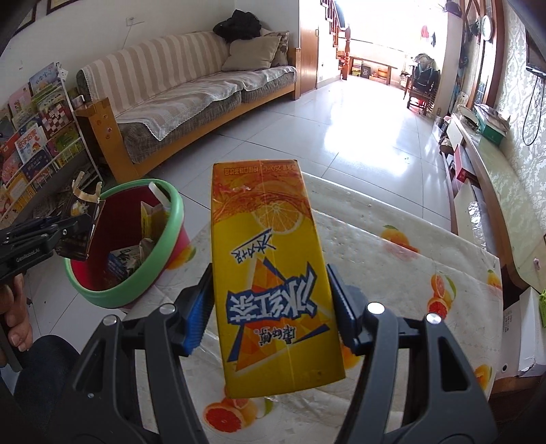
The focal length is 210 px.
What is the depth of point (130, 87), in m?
0.989
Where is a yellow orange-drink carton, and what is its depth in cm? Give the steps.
Position in the image: (270, 273)
Edges: (213, 283), (326, 270)
Size in pixels = sqrt((326 - 213)^2 + (283 - 270)^2) = 114 px
True size ≈ 5.2 cm
Depth = focal length * true size / size in pixels = 210 * 5.2 / 114 = 9.6 cm
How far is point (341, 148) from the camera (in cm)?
129.1
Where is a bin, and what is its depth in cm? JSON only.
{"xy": [170, 219], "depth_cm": 25.8}
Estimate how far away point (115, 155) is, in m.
0.737
